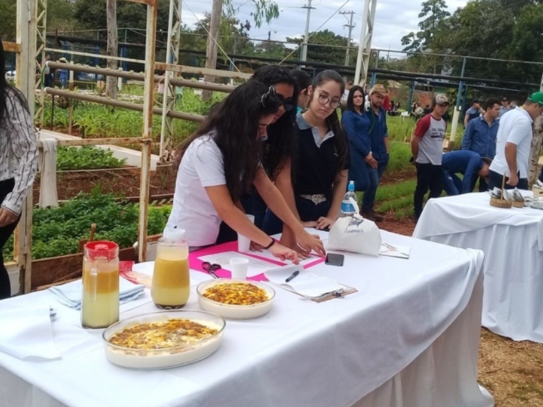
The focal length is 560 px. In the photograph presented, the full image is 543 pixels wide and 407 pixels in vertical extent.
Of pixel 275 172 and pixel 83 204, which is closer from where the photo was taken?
pixel 275 172

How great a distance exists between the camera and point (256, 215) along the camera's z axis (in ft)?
10.8

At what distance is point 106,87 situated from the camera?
13713 millimetres

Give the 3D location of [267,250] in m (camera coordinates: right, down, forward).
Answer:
(-0.02, 0.19, 2.28)

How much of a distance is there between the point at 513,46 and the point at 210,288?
2293 cm

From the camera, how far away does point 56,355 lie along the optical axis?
130cm

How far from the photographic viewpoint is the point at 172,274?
62.8 inches

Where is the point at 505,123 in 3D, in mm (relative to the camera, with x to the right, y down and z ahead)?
(2124, -730, 5148)

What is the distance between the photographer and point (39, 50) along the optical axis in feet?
20.4

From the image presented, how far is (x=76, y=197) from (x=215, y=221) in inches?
137

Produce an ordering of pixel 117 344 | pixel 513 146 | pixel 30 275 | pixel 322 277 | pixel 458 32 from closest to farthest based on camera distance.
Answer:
pixel 117 344
pixel 322 277
pixel 30 275
pixel 513 146
pixel 458 32

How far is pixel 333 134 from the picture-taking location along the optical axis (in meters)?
3.06

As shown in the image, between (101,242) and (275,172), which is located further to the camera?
(275,172)

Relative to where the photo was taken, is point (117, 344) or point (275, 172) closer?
point (117, 344)

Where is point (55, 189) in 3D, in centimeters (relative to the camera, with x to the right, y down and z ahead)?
(-146, -9, 380)

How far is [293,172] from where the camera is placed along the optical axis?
3.00 metres

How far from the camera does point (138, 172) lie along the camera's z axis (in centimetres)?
702

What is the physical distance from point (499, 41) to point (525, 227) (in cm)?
2287

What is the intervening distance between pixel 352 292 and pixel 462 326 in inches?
35.3

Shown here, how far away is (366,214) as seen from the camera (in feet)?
22.0

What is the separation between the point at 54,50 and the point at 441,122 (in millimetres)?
4806

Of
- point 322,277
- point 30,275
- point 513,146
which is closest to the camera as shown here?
point 322,277

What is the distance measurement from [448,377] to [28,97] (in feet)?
8.63
